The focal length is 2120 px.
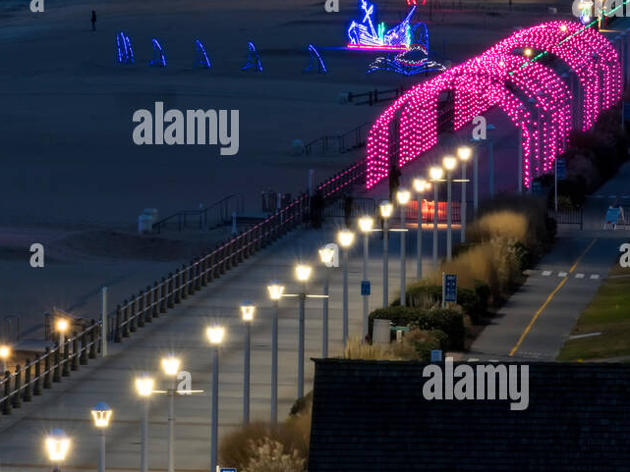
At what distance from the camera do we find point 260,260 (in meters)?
45.0

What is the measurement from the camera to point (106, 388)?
33539 mm

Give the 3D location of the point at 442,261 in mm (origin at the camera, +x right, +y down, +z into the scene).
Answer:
(2641, 527, 44214)

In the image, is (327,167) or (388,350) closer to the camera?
(388,350)

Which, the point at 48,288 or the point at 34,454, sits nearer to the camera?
the point at 34,454

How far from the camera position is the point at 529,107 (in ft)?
213

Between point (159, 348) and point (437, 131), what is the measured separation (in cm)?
2656

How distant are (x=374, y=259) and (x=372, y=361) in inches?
903

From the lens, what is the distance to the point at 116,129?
65.1 metres

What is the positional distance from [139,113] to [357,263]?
24.1m

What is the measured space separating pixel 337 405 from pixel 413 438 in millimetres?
826

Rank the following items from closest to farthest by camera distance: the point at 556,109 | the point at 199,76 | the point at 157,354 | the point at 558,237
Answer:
the point at 157,354 → the point at 558,237 → the point at 556,109 → the point at 199,76

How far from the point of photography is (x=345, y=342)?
3453cm

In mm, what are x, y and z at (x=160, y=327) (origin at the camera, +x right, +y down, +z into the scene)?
(-2782, 1651, 38247)

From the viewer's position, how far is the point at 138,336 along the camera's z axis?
37509 millimetres

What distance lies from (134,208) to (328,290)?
48.8 feet

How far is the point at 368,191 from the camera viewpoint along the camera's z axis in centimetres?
5411

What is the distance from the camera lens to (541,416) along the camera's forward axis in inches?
858

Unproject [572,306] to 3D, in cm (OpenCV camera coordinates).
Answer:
(491, 135, 4093)

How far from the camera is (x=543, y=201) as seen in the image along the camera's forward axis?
49819 millimetres

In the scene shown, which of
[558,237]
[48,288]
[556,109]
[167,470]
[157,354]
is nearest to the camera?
[167,470]

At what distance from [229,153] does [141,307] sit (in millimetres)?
22094

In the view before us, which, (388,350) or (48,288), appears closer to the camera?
(388,350)
